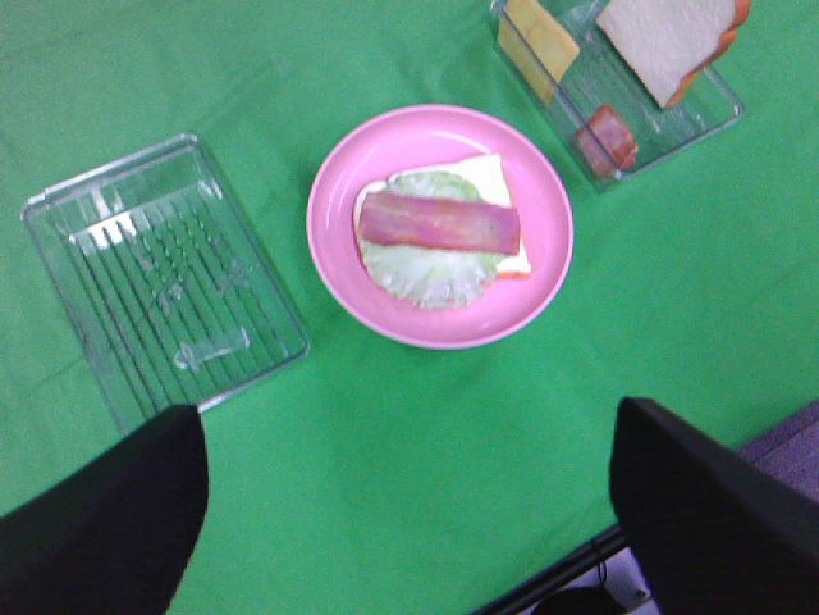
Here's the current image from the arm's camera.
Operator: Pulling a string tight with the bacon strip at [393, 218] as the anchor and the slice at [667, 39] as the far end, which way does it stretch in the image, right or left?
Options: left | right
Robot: right
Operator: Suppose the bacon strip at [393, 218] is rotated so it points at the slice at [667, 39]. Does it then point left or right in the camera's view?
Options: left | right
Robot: right
